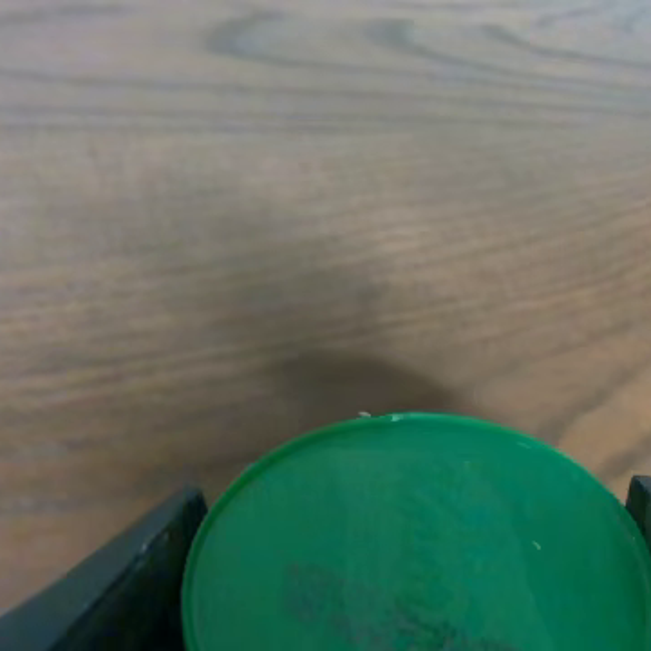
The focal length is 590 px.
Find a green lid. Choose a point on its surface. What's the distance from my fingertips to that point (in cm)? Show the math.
Where the fingertips would meet: pixel (407, 538), depth ≈ 9.5 cm
Green lid: pixel (416, 532), depth ≈ 7.5 cm
Forward = object depth - fingertip depth = 7.5 - 9.5 = -2.0 cm
Right of the fingertips ≈ 0.1 cm
Down from the fingertips ≈ -0.8 cm
Distance = √(forward² + right² + down²) = √((-2.0)² + 0.1² + (-0.8)²) = 2.2 cm
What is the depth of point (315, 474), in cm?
8.0
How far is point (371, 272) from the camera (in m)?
0.225
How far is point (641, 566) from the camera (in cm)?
7.4
